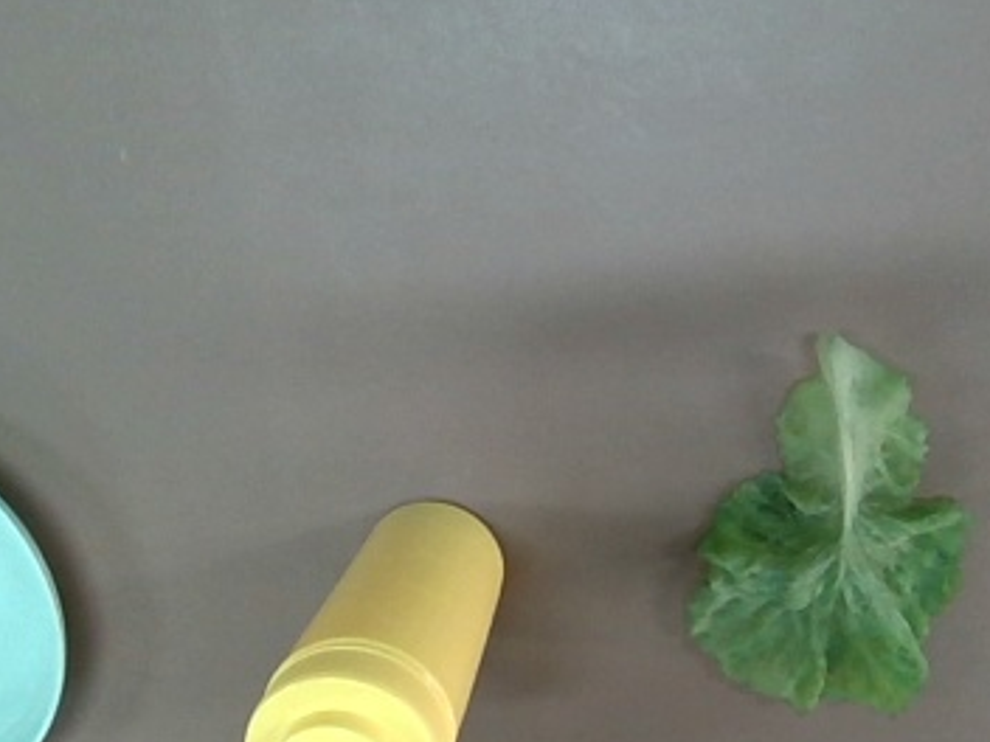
Query: in the photo, does the leaf have to go down or up to get to the bottle?
Result: Down
Query: To get to the bottle, must the leaf move right or left in the picture?
Result: Left
Query: Is the leaf less than 20 cm in width?
Result: Yes
